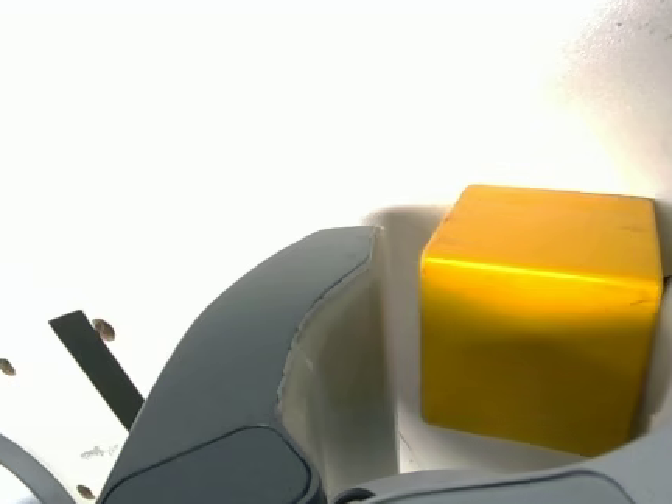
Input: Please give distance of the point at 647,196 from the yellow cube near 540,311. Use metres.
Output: 0.048 m.
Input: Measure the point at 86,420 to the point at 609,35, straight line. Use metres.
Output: 0.226 m.
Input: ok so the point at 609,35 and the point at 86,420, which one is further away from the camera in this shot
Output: The point at 86,420.
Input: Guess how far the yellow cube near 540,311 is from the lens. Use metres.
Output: 0.099 m.
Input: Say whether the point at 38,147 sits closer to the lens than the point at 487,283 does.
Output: No.
